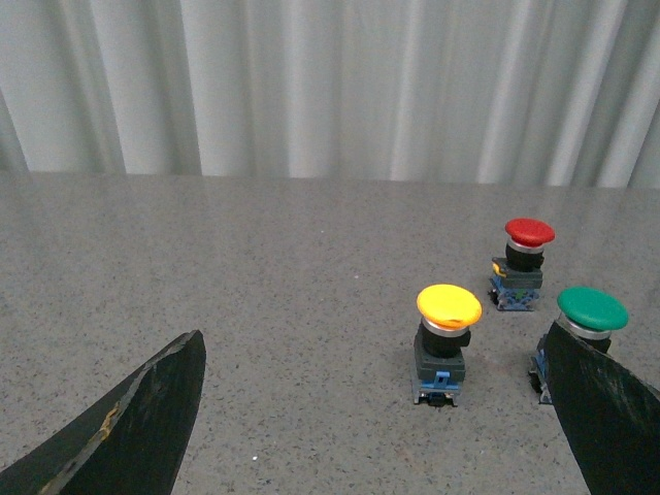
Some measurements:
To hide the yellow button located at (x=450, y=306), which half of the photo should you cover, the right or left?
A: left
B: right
B
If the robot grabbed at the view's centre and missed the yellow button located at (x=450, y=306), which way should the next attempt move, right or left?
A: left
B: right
B
